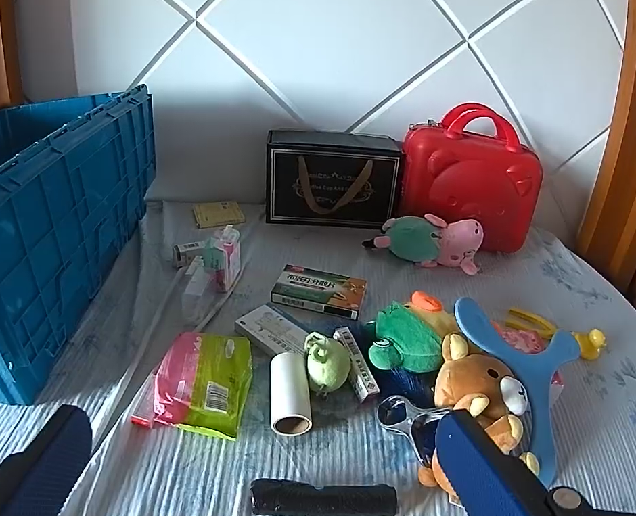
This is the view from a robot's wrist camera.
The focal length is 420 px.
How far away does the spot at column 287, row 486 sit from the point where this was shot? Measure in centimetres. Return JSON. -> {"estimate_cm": 36.9}
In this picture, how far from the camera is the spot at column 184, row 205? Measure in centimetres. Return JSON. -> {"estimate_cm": 94.1}
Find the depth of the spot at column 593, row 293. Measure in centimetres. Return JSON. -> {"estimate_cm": 78.5}
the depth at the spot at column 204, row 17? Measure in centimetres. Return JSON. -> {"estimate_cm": 76.2}
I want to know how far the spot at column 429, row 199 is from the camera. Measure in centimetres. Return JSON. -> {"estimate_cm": 81.0}
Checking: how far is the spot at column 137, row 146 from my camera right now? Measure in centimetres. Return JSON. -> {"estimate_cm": 65.3}
